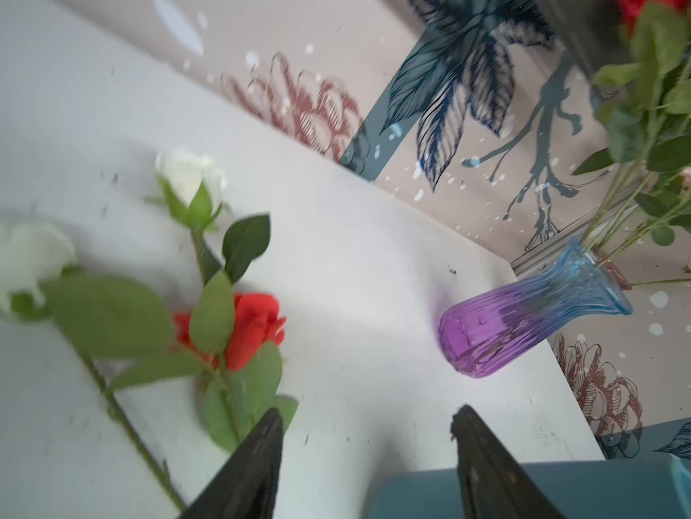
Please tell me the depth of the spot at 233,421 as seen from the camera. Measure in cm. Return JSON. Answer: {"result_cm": 22.3}
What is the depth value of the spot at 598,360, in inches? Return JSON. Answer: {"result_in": 25.6}
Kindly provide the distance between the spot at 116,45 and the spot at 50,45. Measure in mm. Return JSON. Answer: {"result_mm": 72}
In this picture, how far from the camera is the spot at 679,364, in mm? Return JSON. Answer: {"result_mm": 534}
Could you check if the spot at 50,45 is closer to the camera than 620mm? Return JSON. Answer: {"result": true}
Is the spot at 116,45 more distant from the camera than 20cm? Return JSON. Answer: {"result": true}
